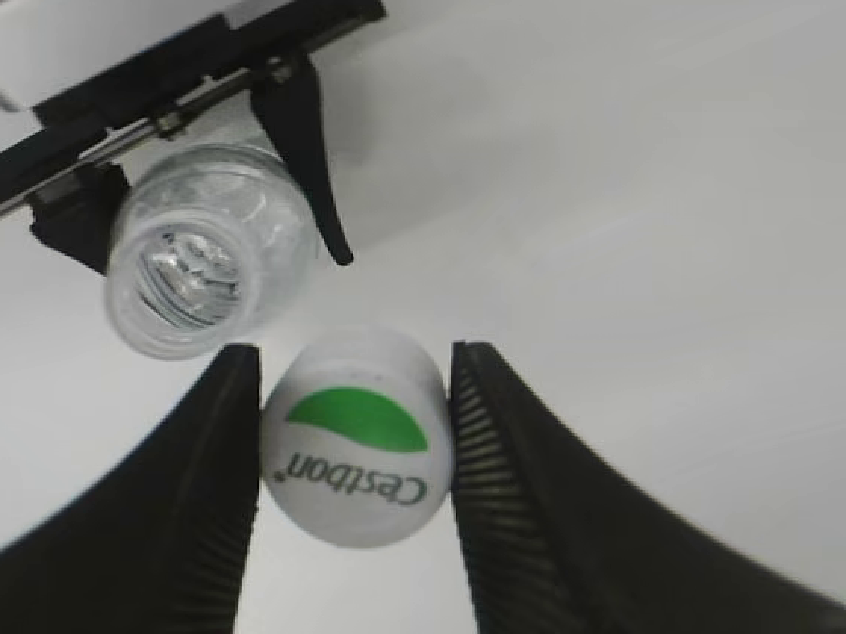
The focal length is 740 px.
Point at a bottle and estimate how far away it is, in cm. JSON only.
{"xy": [356, 436], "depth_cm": 11.3}
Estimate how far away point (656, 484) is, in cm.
34.1
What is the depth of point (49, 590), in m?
0.061
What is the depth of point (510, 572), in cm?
8.3
